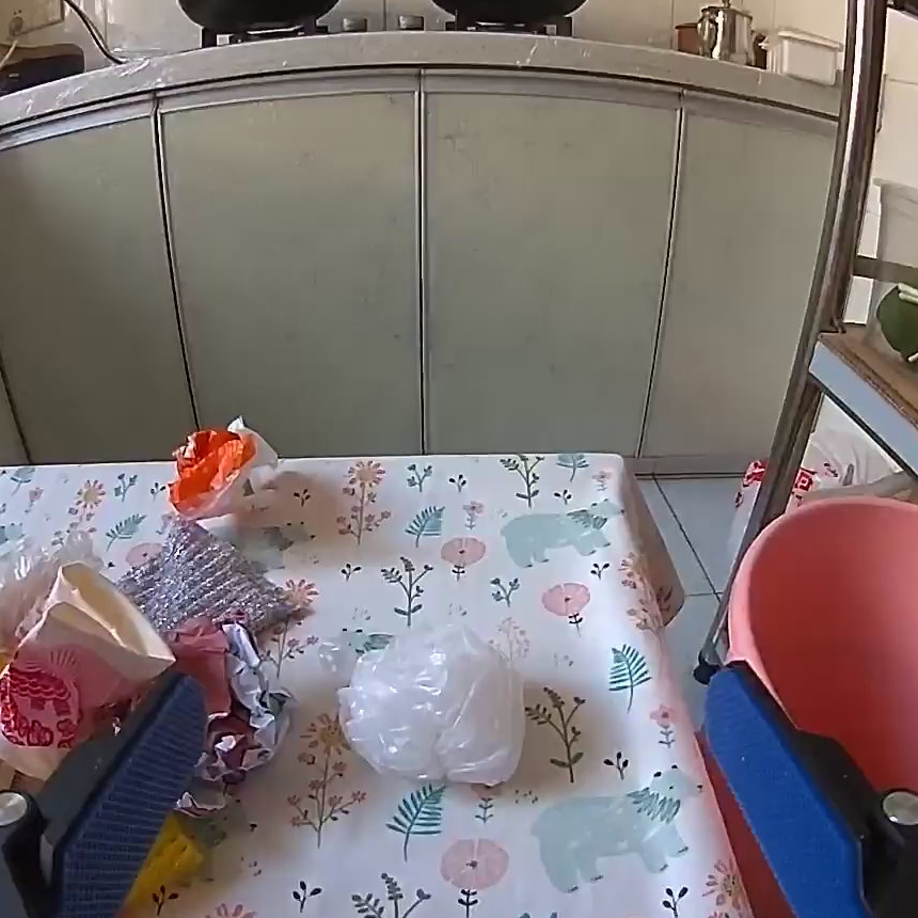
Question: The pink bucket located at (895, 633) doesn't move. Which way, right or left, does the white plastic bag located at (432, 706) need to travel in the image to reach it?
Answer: right

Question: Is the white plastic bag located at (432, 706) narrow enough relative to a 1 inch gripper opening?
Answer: no

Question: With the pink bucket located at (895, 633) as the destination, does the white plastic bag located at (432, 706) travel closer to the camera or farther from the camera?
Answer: farther

